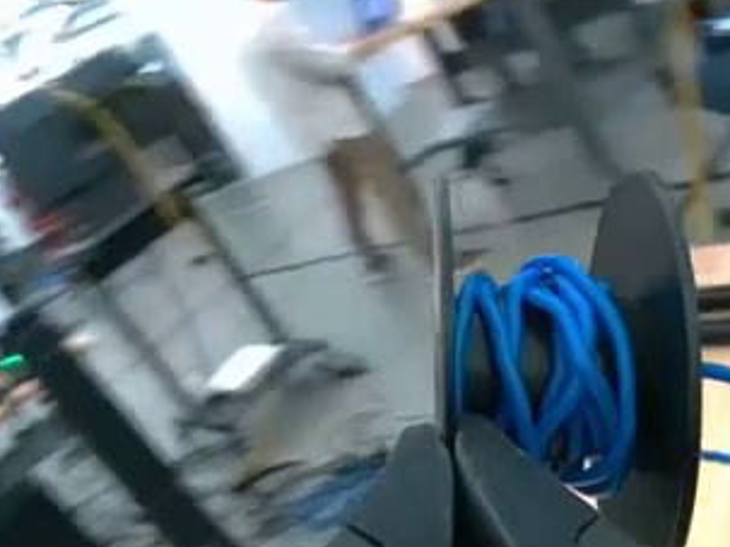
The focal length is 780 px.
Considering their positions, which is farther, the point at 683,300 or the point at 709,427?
the point at 709,427

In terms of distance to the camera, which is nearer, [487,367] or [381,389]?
[487,367]

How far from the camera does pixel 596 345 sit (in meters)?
0.130

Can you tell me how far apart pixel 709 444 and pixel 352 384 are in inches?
93.04

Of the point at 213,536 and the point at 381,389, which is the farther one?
the point at 381,389

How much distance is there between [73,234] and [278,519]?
45.97 inches

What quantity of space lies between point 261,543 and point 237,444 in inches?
29.64

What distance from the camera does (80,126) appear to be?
2609mm

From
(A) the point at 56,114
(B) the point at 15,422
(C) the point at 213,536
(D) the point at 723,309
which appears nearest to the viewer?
(D) the point at 723,309

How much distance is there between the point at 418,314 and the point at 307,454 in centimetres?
80.5

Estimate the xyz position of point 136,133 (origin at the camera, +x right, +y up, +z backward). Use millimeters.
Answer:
(-782, 473, -2709)

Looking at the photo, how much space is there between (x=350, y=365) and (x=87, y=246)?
1.058 m

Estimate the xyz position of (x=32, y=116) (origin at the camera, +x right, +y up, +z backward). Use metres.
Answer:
(-1.065, 0.498, -2.540)

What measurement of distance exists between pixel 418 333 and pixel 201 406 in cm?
93.4

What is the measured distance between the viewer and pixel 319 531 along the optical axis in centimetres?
220.3

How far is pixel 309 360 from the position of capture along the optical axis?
3125 millimetres

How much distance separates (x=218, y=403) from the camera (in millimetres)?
3115

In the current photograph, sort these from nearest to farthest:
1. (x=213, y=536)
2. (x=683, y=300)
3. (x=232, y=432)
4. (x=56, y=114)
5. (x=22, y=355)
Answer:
(x=683, y=300) < (x=22, y=355) < (x=213, y=536) < (x=56, y=114) < (x=232, y=432)

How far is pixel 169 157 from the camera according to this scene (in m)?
2.777

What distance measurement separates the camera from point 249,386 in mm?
2991

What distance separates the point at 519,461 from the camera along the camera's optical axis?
0.288 feet

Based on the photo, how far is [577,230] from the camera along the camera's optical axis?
297.5 centimetres

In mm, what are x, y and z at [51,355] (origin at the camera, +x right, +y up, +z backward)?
(-734, -193, -1822)
